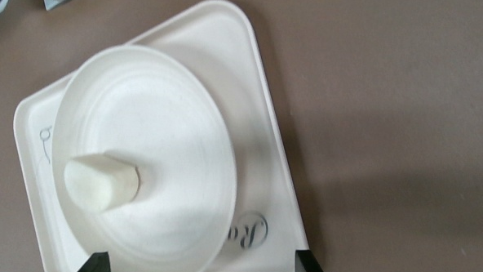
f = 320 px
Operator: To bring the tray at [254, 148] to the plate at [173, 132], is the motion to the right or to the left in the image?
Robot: Left
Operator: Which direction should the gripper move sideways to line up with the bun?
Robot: Left
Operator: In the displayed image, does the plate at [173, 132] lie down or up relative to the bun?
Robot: Up
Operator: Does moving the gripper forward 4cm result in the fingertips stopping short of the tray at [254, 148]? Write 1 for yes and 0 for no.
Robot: 1
